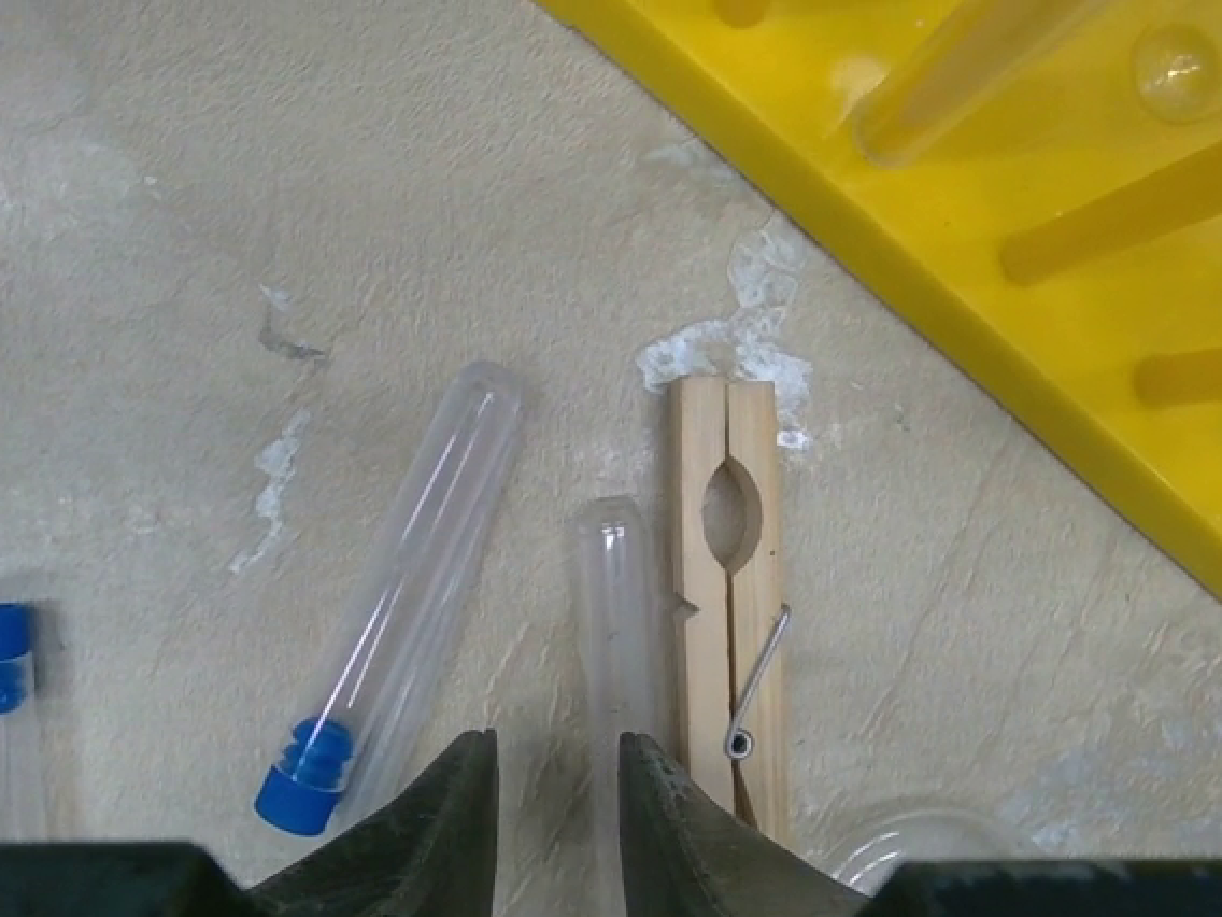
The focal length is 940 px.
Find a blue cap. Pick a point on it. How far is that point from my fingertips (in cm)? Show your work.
Where the fingertips would meet: at (556, 756), depth ≈ 14.6 cm
Blue cap: at (297, 795), depth ≈ 15.3 cm
Ahead = object depth - fingertip depth = 15.3 - 14.6 = 0.7 cm
Right of the fingertips ≈ -4.3 cm
Down from the fingertips ≈ 0.8 cm
Distance = √(ahead² + right² + down²) = √(0.7² + (-4.3)² + 0.8²) = 4.4 cm
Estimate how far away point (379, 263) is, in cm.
16.1
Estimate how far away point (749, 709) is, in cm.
15.9
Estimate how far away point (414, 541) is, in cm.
16.3
